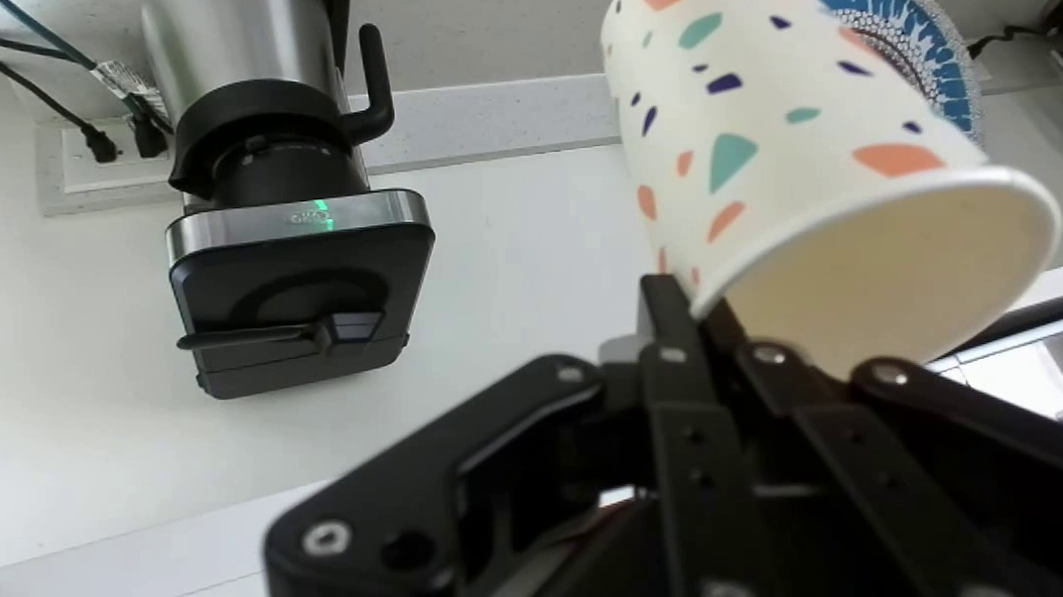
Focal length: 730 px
Q1. What is the true length of the white paper cup, not its size in pixels? Reply in plain English.
A1. 13.2 centimetres or so.

Q2. What's the distance to the white paper cup from the camera position? Reply in plain English.
A2. Looks like 18.5 centimetres.

